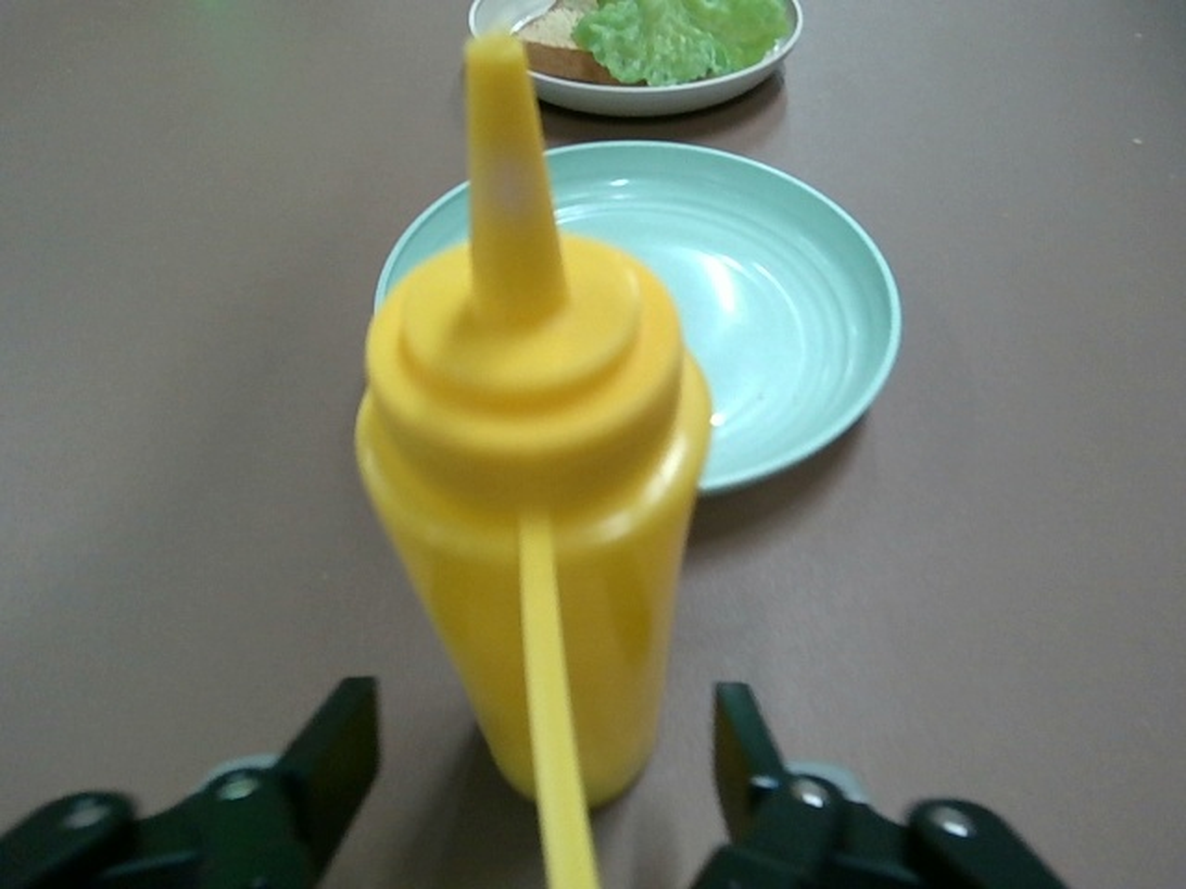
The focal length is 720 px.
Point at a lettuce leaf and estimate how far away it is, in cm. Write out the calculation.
Pixel: (653, 41)
Endpoints: (575, 42), (775, 42)
Apparent span = 775 - 575 = 200 px
Actual span: about 11.0 cm
Distance = focal length * actual span / apparent span = 720 * 11.0 / 200 = 39.6 cm
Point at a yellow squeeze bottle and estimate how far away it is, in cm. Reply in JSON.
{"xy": [538, 388], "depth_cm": 7.6}
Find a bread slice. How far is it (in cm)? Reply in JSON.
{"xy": [553, 56], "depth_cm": 40.9}
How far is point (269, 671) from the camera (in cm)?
21.3
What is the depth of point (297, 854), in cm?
8.9
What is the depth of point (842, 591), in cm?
22.6
